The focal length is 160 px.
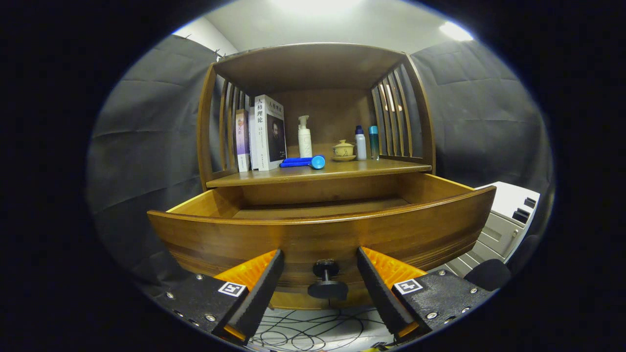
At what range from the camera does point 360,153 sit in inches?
20.91

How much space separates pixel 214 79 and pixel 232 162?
301mm

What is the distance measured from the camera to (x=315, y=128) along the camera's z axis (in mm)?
629

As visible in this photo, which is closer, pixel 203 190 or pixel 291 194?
pixel 203 190

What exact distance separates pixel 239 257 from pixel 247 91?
0.656 m

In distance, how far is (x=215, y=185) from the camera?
1.000 feet

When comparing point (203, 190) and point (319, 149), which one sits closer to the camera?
point (203, 190)

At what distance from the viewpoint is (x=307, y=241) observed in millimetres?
136

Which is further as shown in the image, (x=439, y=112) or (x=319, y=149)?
(x=439, y=112)

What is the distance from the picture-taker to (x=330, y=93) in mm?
593

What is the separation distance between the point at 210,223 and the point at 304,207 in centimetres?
30.9

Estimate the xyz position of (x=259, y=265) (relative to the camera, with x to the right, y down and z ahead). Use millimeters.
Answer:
(-46, 77, 107)

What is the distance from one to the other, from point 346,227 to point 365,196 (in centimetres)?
34.3

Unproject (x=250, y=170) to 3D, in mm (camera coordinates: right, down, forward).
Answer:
(-212, -42, 480)

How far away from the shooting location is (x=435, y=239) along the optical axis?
139 millimetres

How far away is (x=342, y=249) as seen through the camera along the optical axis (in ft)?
0.453

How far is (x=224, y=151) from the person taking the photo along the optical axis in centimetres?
39.3

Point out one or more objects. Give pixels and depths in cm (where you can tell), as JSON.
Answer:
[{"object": "saucer", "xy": [344, 158], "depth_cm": 52.8}, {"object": "countertop", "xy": [317, 174], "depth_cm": 31.2}, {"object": "white pump bottle", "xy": [304, 138], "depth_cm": 53.0}, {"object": "white cabinet", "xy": [503, 220]}, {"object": "wooden drawer", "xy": [322, 229], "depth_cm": 13.3}]
